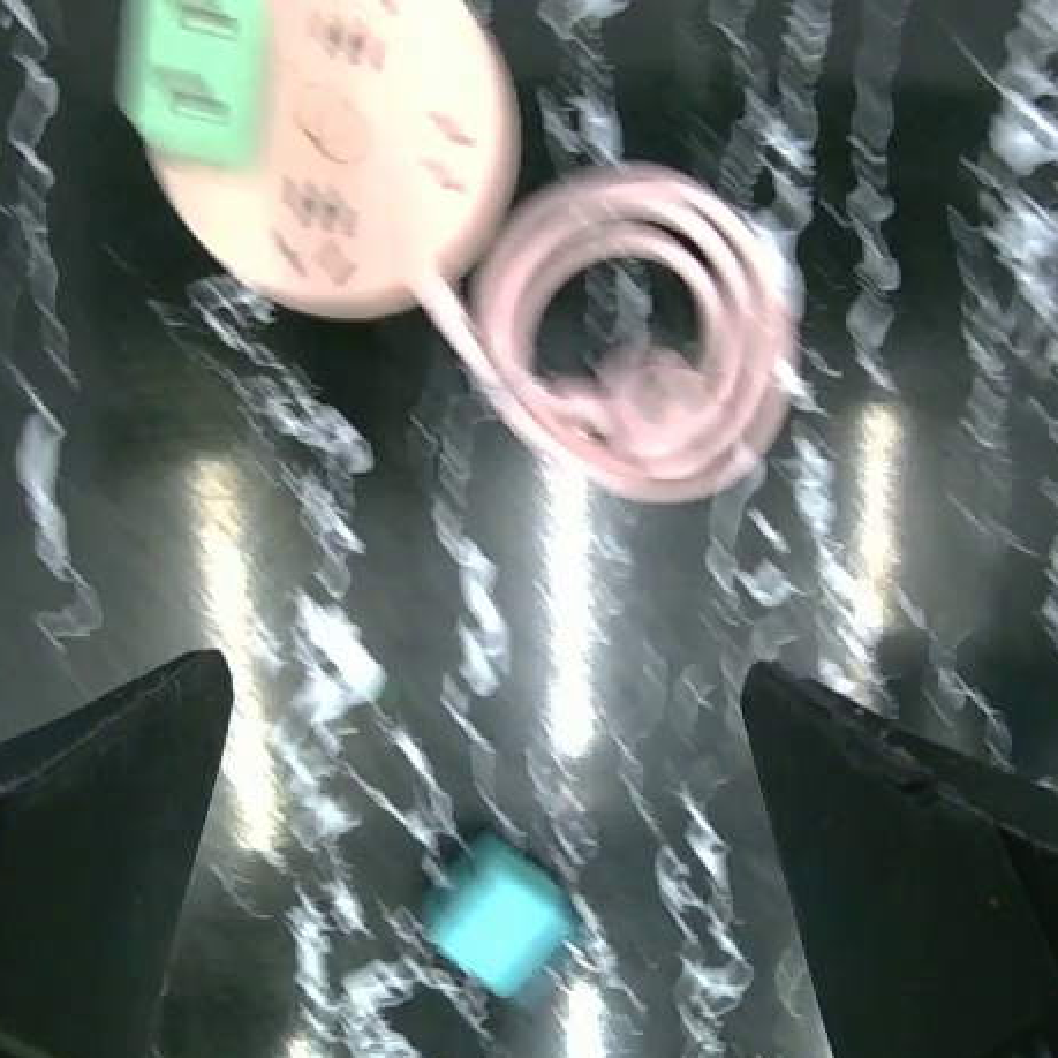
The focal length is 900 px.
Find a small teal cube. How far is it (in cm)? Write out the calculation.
Position in the image: (496, 911)
Edge pixels: (452, 871), (545, 964)
Apparent span = √((545 - 452)² + (964 - 871)²) = 132 px
True span ≈ 4.8 cm
Distance = focal length · true span / apparent span = 900 · 4.8 / 132 = 32.7 cm
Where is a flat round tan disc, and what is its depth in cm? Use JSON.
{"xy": [335, 144], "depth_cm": 24.9}
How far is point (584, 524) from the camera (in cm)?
31.9
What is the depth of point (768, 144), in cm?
29.5
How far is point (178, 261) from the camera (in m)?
0.279
